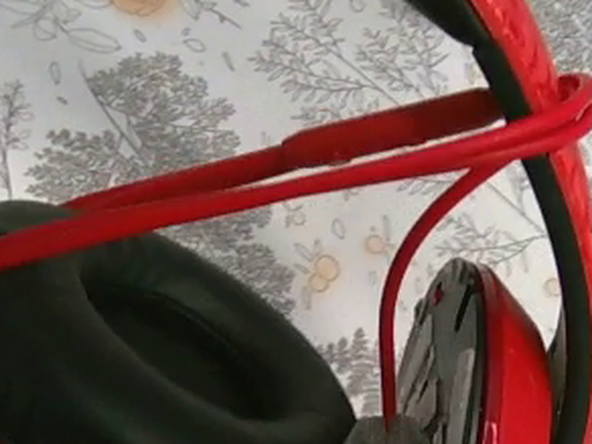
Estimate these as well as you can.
<question>For this image, determine the depth of pixel (449, 51).</question>
<answer>around 0.374 m</answer>
<question>Of pixel (509, 191) and pixel (37, 363), which lies nearer to the camera?</question>
<answer>pixel (37, 363)</answer>
<question>For this image, determine the depth of pixel (153, 92).</question>
<answer>around 0.350 m</answer>
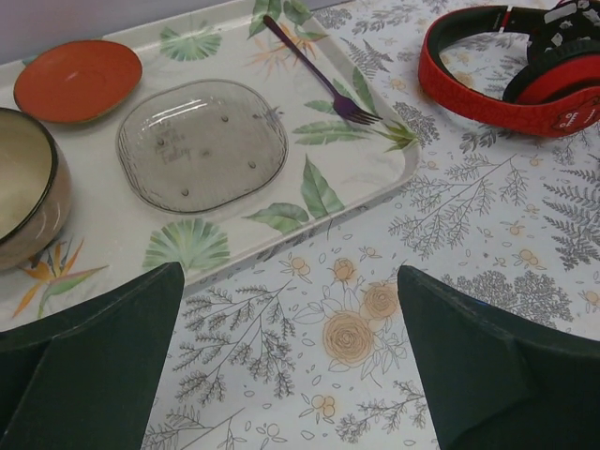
<question>For this image, determine the depth of pixel (547, 72).</question>
<answer>around 0.327 m</answer>
<question>Of pixel (584, 140) and pixel (37, 395), which lies nearer to the camera?</question>
<answer>pixel (37, 395)</answer>
<question>For this image, determine the depth of pixel (77, 41).</question>
<answer>around 0.388 m</answer>
